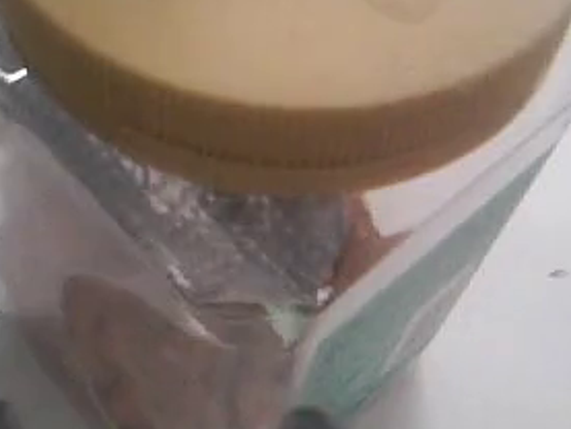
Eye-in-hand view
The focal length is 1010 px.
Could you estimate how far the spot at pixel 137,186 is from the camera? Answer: About 16.4 centimeters from the camera.
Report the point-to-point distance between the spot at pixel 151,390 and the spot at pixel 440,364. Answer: About 10.4 centimeters, straight-line.
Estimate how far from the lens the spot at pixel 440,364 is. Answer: 28.9 centimeters, roughly.
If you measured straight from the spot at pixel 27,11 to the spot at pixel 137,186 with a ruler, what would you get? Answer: That's roughly 3.8 centimeters.
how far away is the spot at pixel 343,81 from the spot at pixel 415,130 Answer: approx 1.2 centimeters
